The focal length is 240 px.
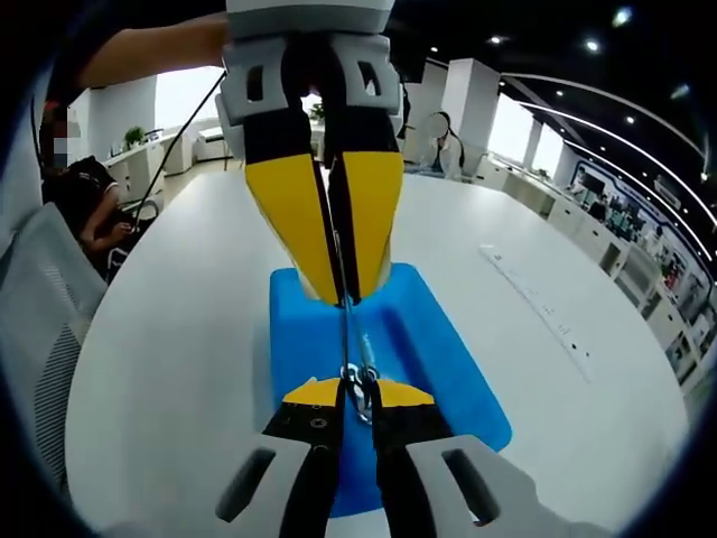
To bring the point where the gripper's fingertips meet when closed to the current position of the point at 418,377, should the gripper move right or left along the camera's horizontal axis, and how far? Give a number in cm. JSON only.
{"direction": "right", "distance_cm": 4.2}

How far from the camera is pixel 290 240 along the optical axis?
0.064 metres

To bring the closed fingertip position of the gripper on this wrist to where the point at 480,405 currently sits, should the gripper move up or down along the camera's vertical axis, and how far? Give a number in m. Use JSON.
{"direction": "down", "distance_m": 0.021}

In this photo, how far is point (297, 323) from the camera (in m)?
0.196

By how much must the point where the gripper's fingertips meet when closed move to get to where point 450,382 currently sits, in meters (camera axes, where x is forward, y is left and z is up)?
(0.022, -0.060, -0.015)

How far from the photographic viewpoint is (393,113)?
0.251ft

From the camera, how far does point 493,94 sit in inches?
110.71

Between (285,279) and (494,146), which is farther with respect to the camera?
(494,146)

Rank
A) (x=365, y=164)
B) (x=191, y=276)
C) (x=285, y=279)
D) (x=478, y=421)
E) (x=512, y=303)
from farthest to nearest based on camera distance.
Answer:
(x=512, y=303) → (x=191, y=276) → (x=285, y=279) → (x=478, y=421) → (x=365, y=164)

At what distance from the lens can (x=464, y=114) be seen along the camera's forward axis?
3.020 metres

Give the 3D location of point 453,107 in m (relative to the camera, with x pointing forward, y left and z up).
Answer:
(3.147, -1.617, 2.909)

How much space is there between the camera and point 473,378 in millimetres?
129

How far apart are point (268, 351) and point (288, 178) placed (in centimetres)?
15.4

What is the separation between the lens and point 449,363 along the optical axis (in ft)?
0.496

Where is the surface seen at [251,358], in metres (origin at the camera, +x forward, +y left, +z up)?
(0.167, 0.087, -0.067)

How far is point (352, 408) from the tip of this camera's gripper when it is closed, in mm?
40

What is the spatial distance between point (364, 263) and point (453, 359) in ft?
0.390

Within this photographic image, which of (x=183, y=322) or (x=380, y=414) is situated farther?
(x=183, y=322)

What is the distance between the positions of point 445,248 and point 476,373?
256 mm

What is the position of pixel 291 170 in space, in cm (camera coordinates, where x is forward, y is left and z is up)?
(6.3, 2.0, 3.0)

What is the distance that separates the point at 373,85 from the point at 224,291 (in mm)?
225

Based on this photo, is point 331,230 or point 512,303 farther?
point 512,303

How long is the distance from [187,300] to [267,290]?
0.089m

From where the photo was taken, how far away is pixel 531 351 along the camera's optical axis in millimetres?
207

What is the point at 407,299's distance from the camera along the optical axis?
0.207 metres

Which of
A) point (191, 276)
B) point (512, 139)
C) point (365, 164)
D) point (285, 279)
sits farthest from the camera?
point (512, 139)

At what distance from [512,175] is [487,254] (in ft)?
9.144
